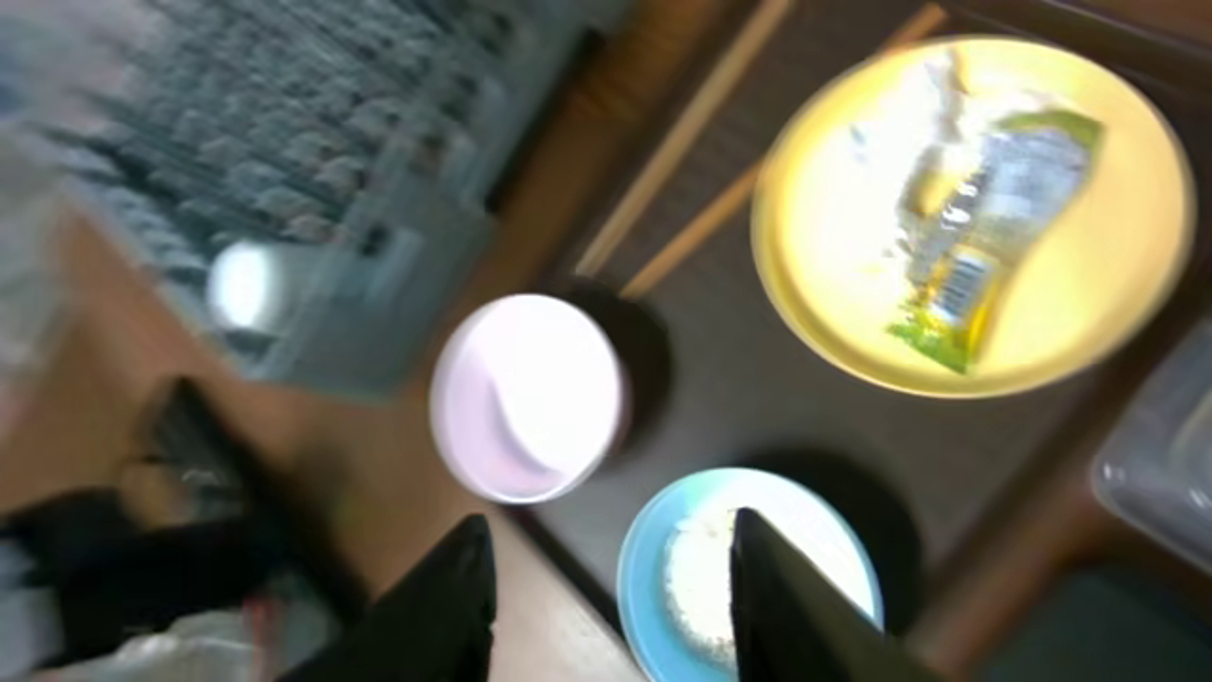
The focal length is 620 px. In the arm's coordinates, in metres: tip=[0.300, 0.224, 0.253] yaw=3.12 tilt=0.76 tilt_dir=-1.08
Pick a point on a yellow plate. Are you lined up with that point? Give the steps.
Yellow plate: at (1095, 275)
Where the gripper would land if it went straight down: (798, 502)
Error right in the image ~ 0.136 m
Error up in the image ~ 0.103 m
Image right, in the arm's axes = (cos(yaw), sin(yaw)) = (cos(3.12), sin(3.12)) = (-1.000, 0.022)
Image up, in the arm's axes = (-sin(yaw), cos(yaw)) = (-0.022, -1.000)
Move = error right * image right + error up * image up = 0.136 * (-1.000, 0.022) + 0.103 * (-0.022, -1.000) = (-0.138, -0.100) m
Target = tip + move = (0.300, 0.224) + (-0.138, -0.100) = (0.162, 0.124) m
Length of the move = sqrt((-0.138)**2 + (-0.100)**2) = 0.170 m
Lined up (within 0.02 m)? 0.170 >= 0.02, so no
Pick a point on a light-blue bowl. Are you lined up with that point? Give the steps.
Light-blue bowl: at (646, 578)
Where the gripper would land if it went straight down: (798, 502)
Error right in the image ~ -0.080 m
Error up in the image ~ -0.042 m
Image right, in the arm's axes = (cos(yaw), sin(yaw)) = (cos(3.12), sin(3.12)) = (-1.000, 0.022)
Image up, in the arm's axes = (-sin(yaw), cos(yaw)) = (-0.022, -1.000)
Move = error right * image right + error up * image up = -0.080 * (-1.000, 0.022) + (-0.042) * (-0.022, -1.000) = (0.081, 0.040) m
Target = tip + move = (0.300, 0.224) + (0.081, 0.040) = (0.381, 0.264) m
Length of the move = sqrt(0.081**2 + 0.040**2) = 0.090 m
Lined up (within 0.02 m)? 0.090 >= 0.02, so no
